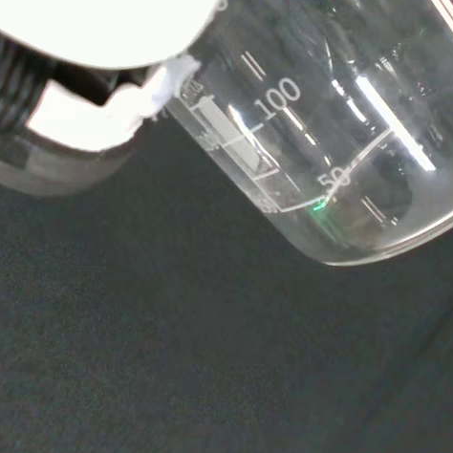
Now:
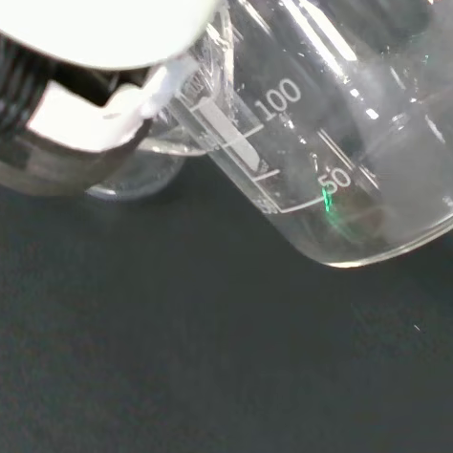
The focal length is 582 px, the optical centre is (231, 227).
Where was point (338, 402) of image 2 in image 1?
[278, 272]
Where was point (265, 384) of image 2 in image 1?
[210, 259]
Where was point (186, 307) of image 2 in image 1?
[131, 186]
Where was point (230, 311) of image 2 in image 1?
[176, 189]
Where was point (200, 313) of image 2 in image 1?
[145, 192]
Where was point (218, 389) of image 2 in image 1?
[165, 265]
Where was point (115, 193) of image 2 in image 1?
hidden
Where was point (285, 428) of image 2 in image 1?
[228, 298]
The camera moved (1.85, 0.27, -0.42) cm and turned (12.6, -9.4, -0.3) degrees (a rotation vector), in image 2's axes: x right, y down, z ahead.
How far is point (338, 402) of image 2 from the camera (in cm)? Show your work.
In image 1: (278, 272)
Lens distortion: small
With the camera's turn undone = (278, 272) rotated by (-12.6, 9.4, 0.3) degrees = (380, 409)
Parallax in x = 380 - 338 = 42 px
Pixels from centre = 380 - 231 = 149 px
Depth = (focal length * move right - pixels from centre * move ahead) / parallax = (582 * 1.85 - 149 * (-0.42)) / 42 = (1076.7 - (-62.58)) / 42 = 1139.28 / 42 = 27.1 cm
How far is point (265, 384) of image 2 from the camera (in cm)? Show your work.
In image 1: (210, 259)
Lens distortion: small
With the camera's turn undone = (210, 259) rotated by (-12.6, 9.4, 0.3) degrees = (307, 392)
Parallax in x = 307 - 265 = 42 px
Pixels from centre = 307 - 231 = 76 px
Depth = (focal length * move right - pixels from centre * move ahead) / parallax = (582 * 1.85 - 76 * (-0.42)) / 42 = (1076.7 - (-31.92)) / 42 = 1108.62 / 42 = 26.4 cm
